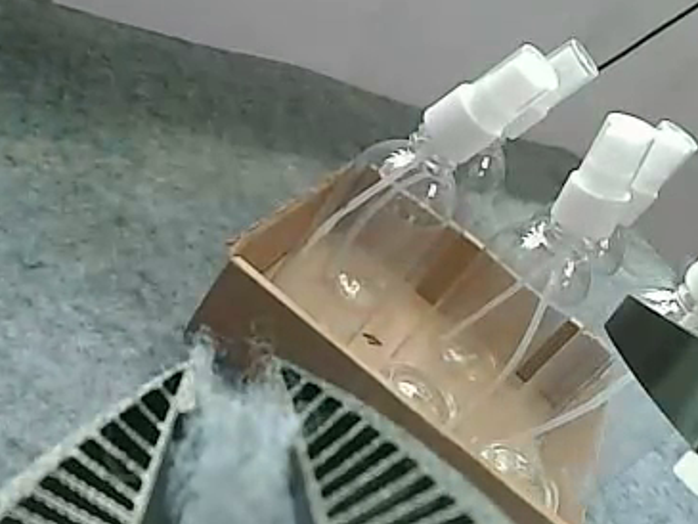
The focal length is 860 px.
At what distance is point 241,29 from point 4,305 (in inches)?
11.68

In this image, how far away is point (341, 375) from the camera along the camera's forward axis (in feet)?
1.001

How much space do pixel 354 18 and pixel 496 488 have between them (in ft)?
1.171

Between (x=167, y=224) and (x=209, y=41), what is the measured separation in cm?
19.1

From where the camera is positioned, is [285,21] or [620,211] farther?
[285,21]

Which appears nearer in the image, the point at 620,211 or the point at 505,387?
the point at 620,211

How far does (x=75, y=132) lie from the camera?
0.387 meters

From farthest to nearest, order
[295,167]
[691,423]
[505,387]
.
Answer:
[295,167], [505,387], [691,423]

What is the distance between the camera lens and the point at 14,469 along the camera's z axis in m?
0.239

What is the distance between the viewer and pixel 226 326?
31.7 centimetres

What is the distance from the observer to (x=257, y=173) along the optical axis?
0.454m

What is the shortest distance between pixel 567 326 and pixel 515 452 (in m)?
0.073

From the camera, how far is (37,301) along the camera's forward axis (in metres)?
0.293

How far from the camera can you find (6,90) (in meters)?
0.379

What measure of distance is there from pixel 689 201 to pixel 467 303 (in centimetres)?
56.2

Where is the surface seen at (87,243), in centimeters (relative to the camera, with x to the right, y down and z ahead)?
(-10.3, -0.7, 33.2)

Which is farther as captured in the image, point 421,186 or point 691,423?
point 421,186

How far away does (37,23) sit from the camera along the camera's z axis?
441 mm

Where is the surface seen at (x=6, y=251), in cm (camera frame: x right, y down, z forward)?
(-12.4, -0.4, 30.3)

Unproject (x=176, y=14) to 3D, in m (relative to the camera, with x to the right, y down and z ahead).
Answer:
(-0.101, -0.146, 0.499)

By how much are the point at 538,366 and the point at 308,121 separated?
0.212 m

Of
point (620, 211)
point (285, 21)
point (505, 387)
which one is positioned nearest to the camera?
point (620, 211)

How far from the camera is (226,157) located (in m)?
0.448
